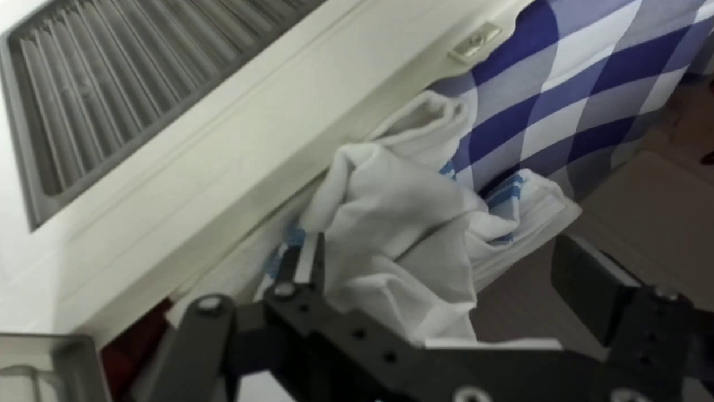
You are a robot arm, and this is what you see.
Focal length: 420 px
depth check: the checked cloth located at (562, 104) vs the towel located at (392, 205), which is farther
the checked cloth

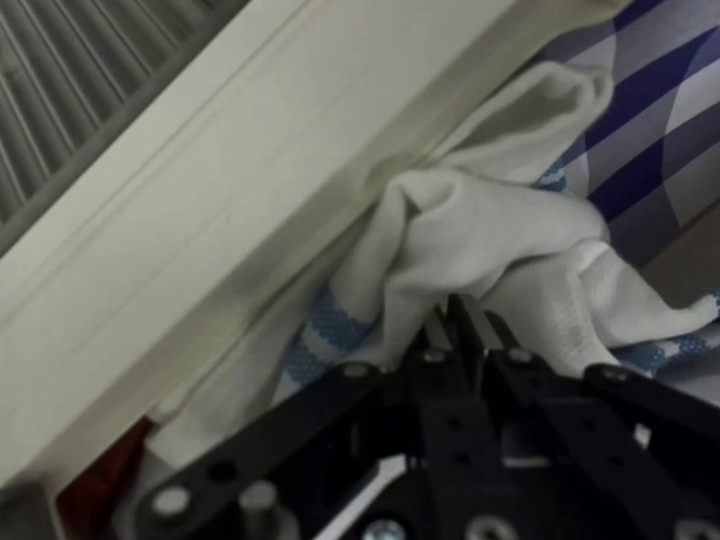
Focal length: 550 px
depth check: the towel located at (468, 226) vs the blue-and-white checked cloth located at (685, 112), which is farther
the blue-and-white checked cloth

